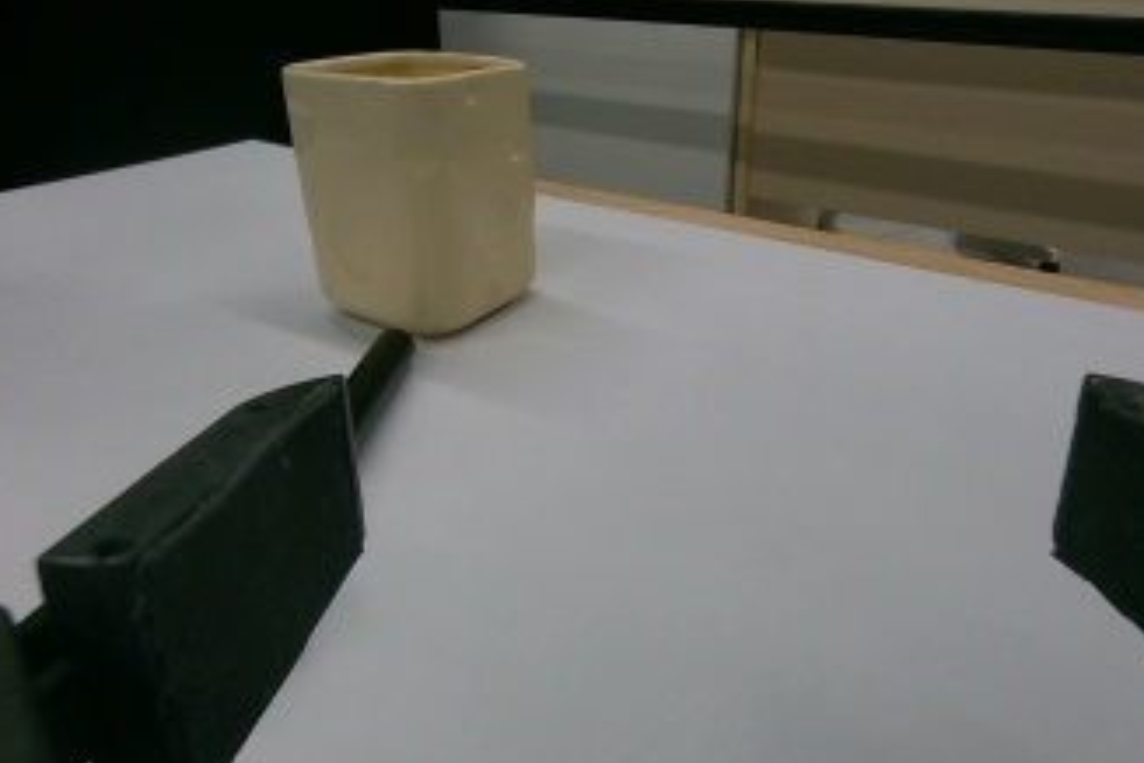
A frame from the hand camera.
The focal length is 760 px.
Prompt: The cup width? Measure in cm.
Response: 9.6 centimeters

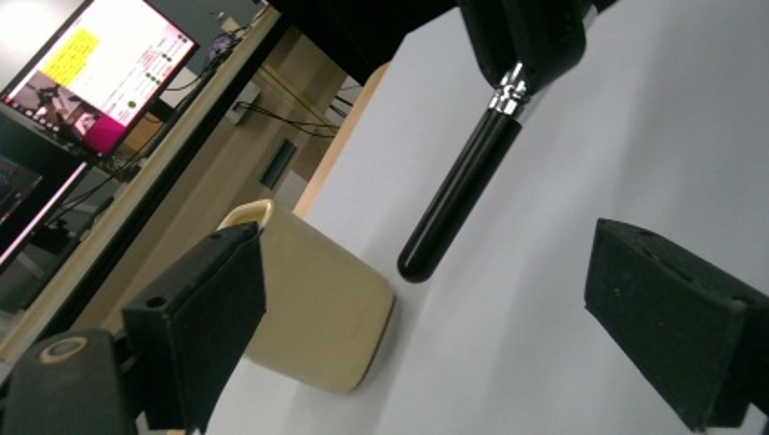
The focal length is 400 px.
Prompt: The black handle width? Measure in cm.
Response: 1.5 centimeters

